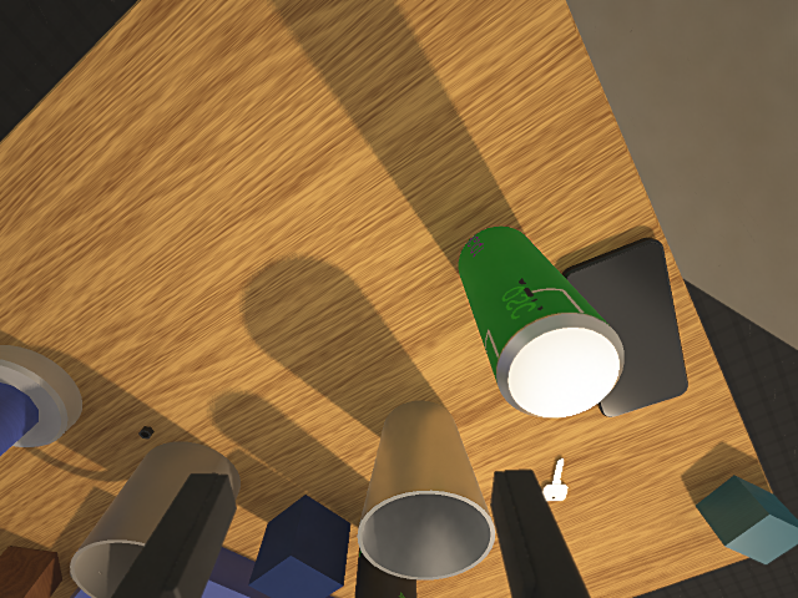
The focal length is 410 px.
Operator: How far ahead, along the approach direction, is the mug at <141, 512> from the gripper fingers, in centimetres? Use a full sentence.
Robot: Only counting the approach direction, the mug at <141, 512> is forward of the fingertip plane by 13.4 centimetres.
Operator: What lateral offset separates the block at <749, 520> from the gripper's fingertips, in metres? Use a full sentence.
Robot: In the left-right direction, the block at <749, 520> is displaced from the claw by 0.313 metres right.
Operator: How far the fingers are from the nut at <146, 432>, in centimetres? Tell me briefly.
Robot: The nut at <146, 432> lies roughly 33.9 centimetres from the fingertips.
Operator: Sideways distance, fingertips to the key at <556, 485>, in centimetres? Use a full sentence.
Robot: The left-right offset of the key at <556, 485> with respect to the end effector is 15.7 centimetres right.
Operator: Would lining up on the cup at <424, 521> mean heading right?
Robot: Yes
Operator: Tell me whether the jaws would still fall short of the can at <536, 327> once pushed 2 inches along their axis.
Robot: Yes
